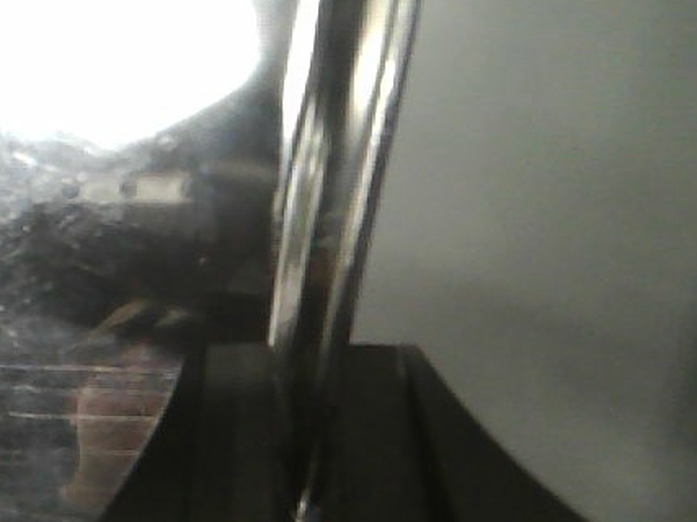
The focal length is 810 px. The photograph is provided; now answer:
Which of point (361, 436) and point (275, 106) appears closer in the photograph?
point (361, 436)

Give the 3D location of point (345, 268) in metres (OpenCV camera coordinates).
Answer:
(-0.001, 0.001, 0.144)

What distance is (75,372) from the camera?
5.98 inches

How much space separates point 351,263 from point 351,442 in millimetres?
54

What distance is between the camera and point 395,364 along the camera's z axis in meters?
0.110

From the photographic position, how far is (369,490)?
8.9 centimetres

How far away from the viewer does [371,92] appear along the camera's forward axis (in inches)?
5.66

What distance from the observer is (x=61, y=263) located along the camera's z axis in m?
0.143

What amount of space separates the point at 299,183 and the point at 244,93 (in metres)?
0.018

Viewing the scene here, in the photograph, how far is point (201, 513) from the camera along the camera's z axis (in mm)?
83

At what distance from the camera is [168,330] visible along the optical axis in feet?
0.488

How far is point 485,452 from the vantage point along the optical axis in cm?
9.0

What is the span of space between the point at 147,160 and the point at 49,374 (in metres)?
0.047

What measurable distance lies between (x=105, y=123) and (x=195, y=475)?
0.236 feet

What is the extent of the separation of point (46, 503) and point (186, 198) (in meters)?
0.068

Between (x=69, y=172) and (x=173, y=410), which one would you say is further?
(x=69, y=172)

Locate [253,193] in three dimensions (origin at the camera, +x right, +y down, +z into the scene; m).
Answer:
(-0.017, -0.012, 0.141)

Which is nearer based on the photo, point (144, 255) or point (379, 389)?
point (379, 389)

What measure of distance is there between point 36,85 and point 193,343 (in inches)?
2.11

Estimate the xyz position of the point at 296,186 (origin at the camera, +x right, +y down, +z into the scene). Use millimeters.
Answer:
(-9, -13, 140)

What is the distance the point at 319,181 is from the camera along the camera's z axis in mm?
141
